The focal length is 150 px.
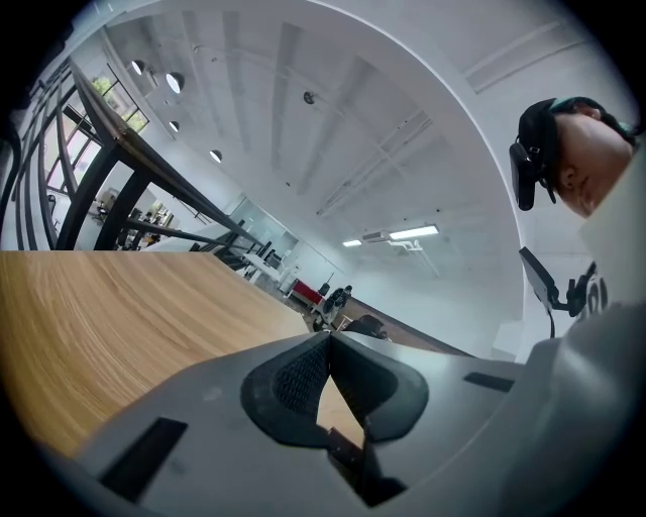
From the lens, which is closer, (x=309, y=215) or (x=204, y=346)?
(x=204, y=346)

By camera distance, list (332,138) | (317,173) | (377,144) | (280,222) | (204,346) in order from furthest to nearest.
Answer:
(280,222) → (317,173) → (332,138) → (377,144) → (204,346)

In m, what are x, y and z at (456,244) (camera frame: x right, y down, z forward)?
(2.587, -0.244, 2.515)

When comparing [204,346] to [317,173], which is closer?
[204,346]

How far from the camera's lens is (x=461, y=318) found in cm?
214.8

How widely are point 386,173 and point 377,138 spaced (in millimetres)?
680

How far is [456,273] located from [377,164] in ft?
9.080

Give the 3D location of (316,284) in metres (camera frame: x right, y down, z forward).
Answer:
(-0.367, 0.969, 5.382)

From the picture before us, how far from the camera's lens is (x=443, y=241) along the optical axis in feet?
8.680

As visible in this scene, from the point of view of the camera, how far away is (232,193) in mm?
5029

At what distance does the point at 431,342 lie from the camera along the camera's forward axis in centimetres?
237.5

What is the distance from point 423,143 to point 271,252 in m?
5.440

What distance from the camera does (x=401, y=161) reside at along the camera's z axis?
2.127 m

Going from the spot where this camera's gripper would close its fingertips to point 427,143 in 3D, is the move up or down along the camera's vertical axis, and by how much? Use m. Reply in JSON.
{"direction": "up", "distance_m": 1.635}

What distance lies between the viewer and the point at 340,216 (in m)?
5.095

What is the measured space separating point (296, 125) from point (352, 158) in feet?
4.959

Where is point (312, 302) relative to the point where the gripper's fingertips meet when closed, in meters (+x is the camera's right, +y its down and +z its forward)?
(-0.462, 1.384, 4.610)

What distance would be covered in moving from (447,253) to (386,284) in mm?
1892

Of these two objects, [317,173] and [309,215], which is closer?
[317,173]

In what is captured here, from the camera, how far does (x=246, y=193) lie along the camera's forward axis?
5085mm

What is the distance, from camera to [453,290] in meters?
2.577

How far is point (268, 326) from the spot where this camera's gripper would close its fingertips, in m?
0.589

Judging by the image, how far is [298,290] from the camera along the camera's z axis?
4.704 meters

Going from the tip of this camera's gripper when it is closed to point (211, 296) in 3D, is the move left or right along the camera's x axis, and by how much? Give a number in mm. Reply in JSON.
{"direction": "left", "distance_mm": 429}

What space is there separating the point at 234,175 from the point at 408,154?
5.719 meters

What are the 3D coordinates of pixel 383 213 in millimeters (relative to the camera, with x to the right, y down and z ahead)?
(1391, -1078, 3589)

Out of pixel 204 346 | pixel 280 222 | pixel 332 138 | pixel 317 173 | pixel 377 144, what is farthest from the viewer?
pixel 280 222
